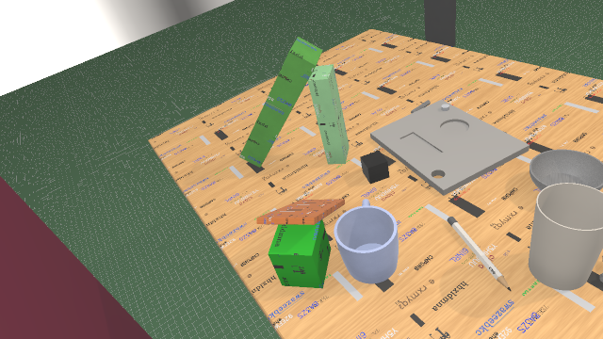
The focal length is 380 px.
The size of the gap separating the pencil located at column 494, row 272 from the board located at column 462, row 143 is 5 centimeters.
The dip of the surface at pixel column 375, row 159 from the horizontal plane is 1 degree.
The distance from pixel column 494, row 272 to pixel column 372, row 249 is 15 centimeters.
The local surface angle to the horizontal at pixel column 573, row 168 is 49 degrees.
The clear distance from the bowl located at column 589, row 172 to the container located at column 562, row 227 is 7 centimeters.
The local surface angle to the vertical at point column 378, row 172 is 0 degrees.
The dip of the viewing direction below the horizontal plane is 37 degrees.
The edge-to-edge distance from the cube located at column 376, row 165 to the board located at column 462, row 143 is 3 centimeters.
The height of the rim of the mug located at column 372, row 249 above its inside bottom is 7 centimeters.
